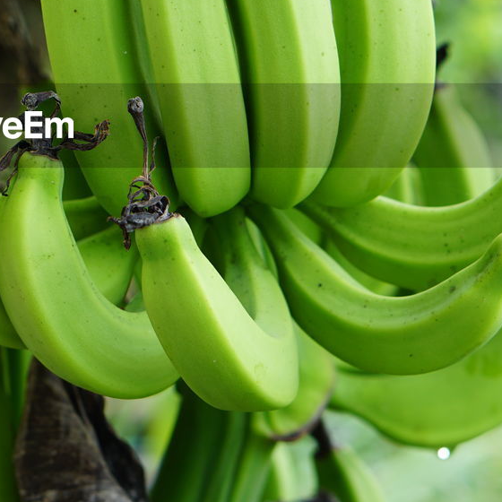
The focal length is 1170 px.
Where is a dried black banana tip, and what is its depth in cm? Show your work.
Position in the image: (142, 185)
Edge pixels: (129, 248), (141, 97)
Size in the image = √((141 − 129)² + (248 − 97)²) = 151 px
Actual size ≈ 4.7 cm
Depth = focal length × actual size ÷ size in the image = 1170 × 4.7 ÷ 151 = 36.4 cm
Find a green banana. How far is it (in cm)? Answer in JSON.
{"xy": [270, 1], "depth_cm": 38.5}
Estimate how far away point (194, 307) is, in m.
0.356
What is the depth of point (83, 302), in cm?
37.9
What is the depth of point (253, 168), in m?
0.412
